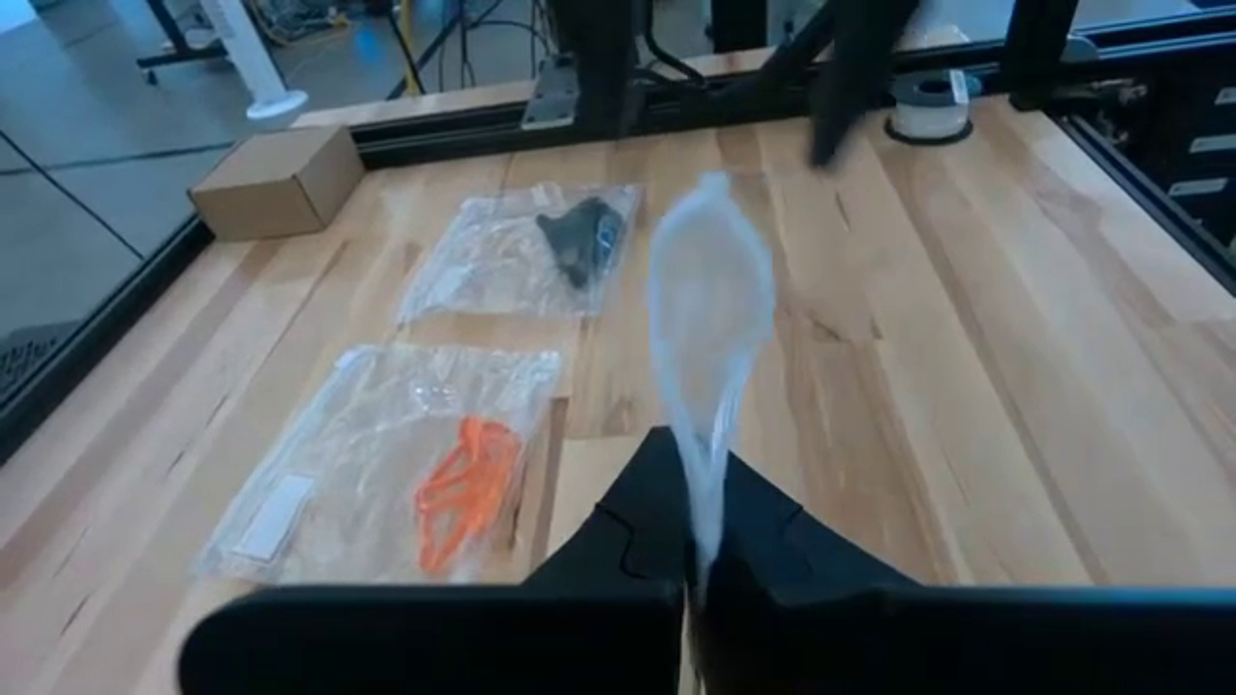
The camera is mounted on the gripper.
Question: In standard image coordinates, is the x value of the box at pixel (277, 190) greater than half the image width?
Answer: no

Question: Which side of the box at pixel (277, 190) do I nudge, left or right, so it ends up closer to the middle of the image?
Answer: left

